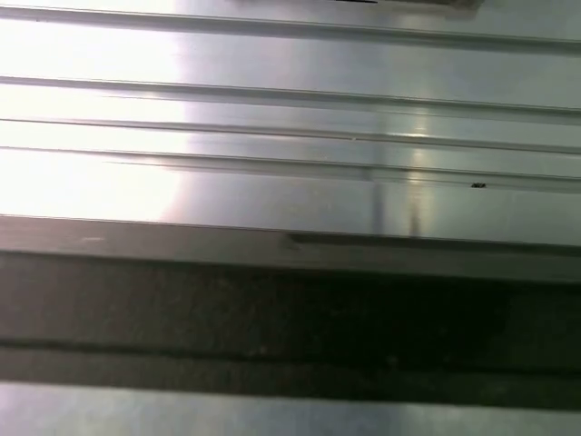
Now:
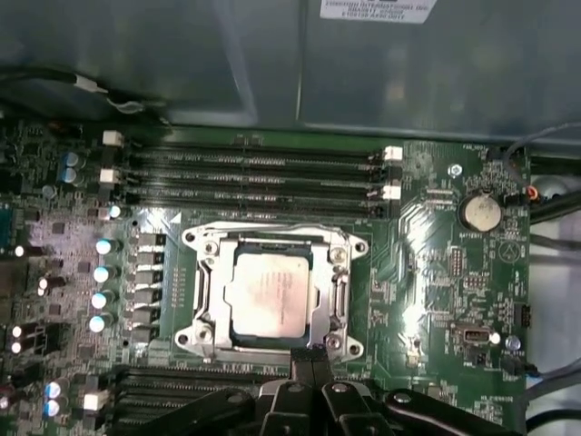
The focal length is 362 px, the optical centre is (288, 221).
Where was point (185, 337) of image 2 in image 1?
out of view
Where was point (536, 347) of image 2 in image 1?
out of view
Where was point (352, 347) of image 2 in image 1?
out of view
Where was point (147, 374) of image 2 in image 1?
out of view
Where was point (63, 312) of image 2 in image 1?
out of view
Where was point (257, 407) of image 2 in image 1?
on the gripper
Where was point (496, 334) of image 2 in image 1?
out of view
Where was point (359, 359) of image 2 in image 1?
out of view
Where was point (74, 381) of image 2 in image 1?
out of view
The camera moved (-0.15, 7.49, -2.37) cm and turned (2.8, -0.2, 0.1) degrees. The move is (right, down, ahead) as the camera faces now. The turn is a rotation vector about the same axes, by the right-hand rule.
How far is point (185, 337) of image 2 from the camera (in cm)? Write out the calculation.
In image 1: out of view, so can't triangulate
Depth by eye ≈ 19.5 cm
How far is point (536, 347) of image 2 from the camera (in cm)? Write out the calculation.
In image 1: out of view, so can't triangulate
Depth by eye ≈ 21.1 cm
